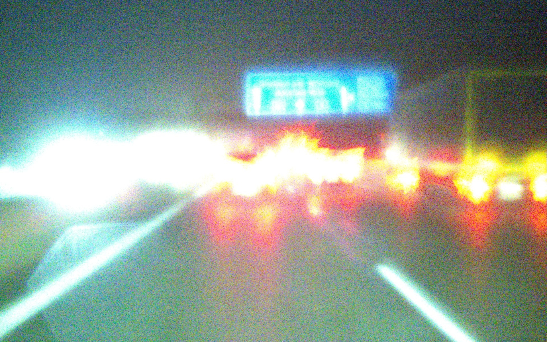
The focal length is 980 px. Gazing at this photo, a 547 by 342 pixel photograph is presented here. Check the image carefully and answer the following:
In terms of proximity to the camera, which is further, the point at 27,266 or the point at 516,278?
the point at 27,266

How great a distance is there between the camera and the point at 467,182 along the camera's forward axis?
85.2 feet

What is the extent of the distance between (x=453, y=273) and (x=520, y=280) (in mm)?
1213

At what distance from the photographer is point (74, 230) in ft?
54.0

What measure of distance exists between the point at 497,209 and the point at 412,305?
16485 millimetres

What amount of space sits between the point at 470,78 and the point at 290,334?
1846 centimetres

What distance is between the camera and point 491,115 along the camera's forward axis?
2582cm

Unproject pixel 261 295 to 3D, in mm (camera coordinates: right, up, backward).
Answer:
(-115, -1363, -10503)

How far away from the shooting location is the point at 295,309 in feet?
30.9

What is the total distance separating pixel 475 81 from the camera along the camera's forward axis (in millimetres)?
25854

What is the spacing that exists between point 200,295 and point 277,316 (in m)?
1.46

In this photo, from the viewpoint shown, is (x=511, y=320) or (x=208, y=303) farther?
(x=208, y=303)

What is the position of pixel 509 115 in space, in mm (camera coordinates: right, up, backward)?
(6275, 1369, -25784)

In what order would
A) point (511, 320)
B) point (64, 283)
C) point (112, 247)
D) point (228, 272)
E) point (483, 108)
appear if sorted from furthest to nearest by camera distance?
point (483, 108) > point (112, 247) > point (228, 272) > point (64, 283) > point (511, 320)

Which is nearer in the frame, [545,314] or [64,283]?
[545,314]

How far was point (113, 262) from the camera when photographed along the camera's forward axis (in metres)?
14.0

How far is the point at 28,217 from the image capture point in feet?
45.0

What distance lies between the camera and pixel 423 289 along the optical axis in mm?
10935

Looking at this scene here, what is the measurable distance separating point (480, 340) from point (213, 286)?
13.5 ft

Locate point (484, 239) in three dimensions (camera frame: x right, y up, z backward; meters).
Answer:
(5.64, -1.90, -25.95)

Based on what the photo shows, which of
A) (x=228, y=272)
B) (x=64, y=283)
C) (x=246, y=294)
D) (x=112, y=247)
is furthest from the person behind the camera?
(x=112, y=247)

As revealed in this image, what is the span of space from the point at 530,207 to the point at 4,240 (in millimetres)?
17049

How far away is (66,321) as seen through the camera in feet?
29.4
